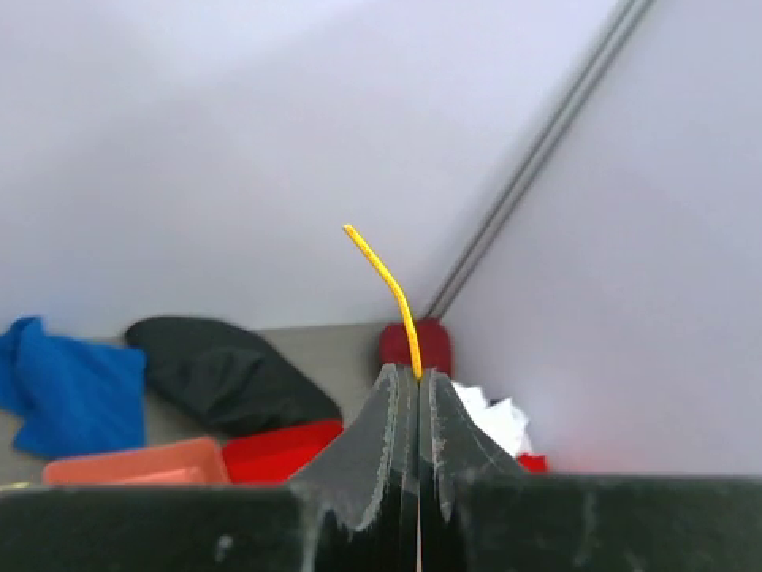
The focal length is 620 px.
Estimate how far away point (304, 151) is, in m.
0.798
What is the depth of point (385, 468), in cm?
8.4
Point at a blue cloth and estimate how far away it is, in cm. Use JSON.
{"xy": [75, 392], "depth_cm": 71.9}
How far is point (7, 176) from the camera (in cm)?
63.1
